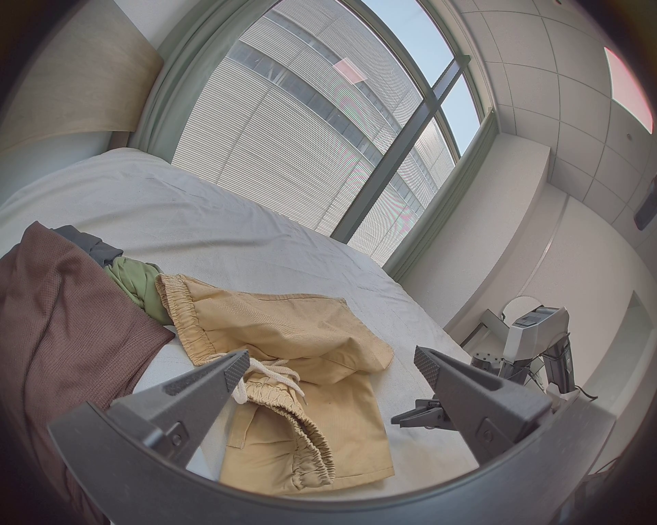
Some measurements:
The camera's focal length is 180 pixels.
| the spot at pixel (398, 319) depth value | 698 mm |
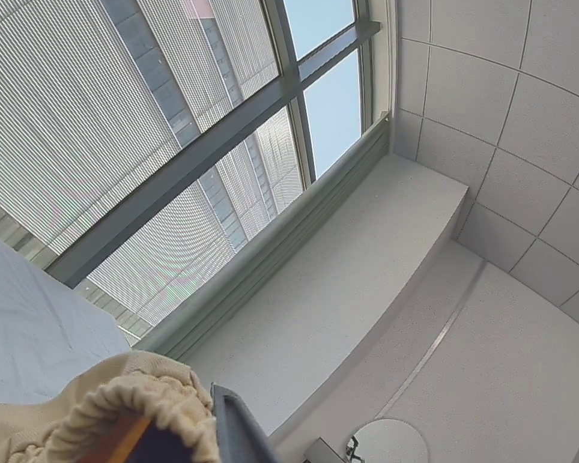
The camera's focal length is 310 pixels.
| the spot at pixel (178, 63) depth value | 1215 mm |
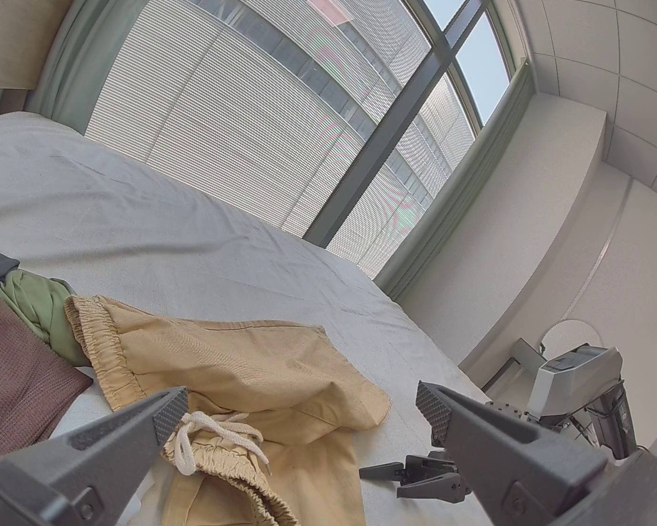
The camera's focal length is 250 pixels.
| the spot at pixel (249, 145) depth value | 1108 mm |
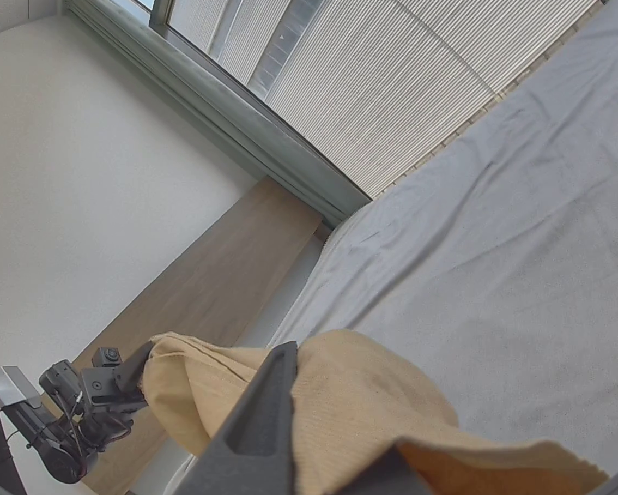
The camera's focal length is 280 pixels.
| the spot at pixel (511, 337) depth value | 311 mm |
